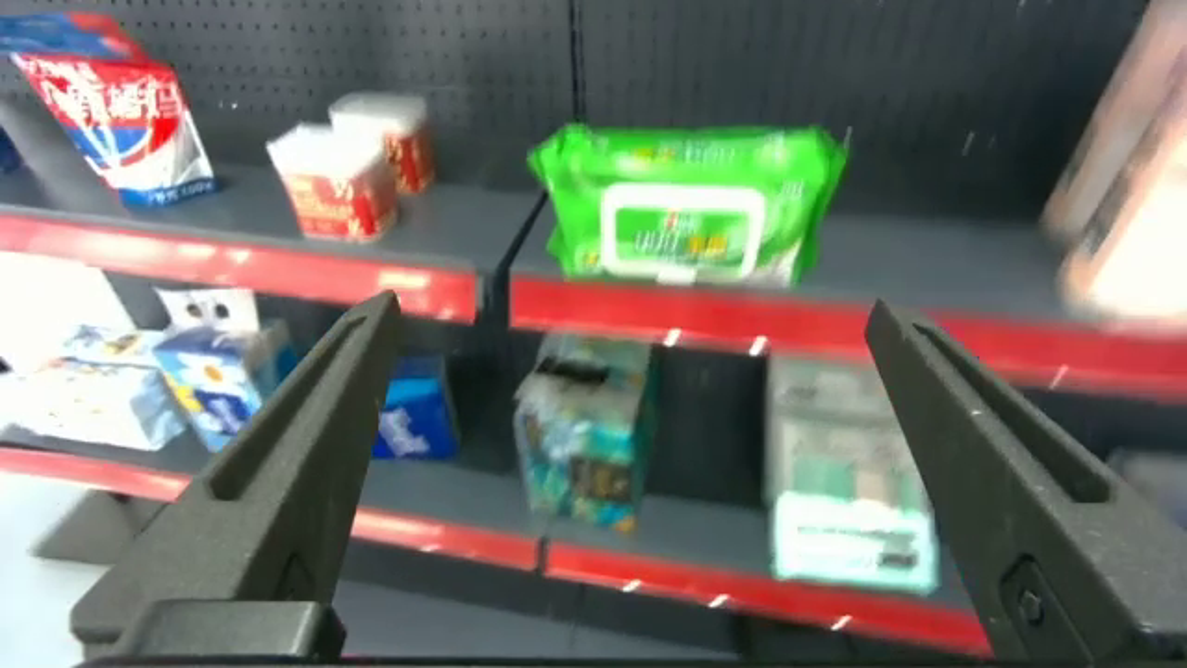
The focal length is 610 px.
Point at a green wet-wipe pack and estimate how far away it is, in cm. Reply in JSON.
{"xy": [690, 205], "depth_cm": 43.2}
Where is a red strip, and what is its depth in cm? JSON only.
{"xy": [303, 275], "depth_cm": 52.5}
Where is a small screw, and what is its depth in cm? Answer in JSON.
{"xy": [1028, 602], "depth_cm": 8.0}
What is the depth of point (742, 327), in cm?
47.8
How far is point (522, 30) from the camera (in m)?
0.665
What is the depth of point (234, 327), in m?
0.751
